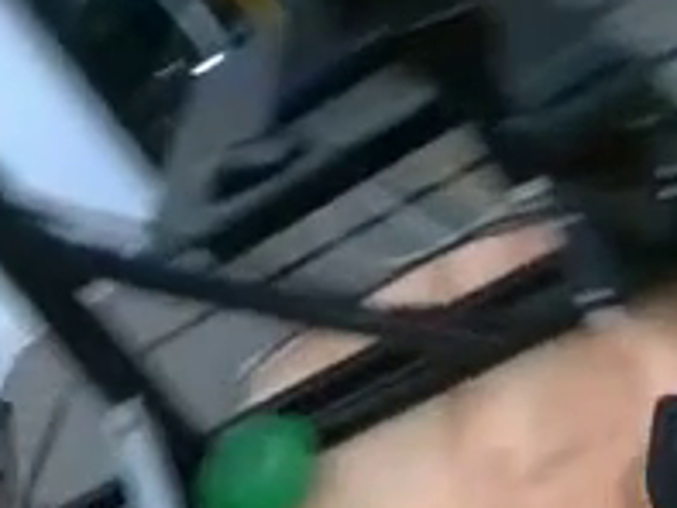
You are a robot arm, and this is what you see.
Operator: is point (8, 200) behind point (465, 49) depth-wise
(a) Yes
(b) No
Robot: (b)
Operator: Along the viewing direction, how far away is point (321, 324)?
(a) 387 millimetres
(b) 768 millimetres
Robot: (b)
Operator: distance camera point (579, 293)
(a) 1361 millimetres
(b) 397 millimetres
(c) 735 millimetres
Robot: (c)
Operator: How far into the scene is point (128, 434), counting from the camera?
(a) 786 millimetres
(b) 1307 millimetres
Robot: (a)
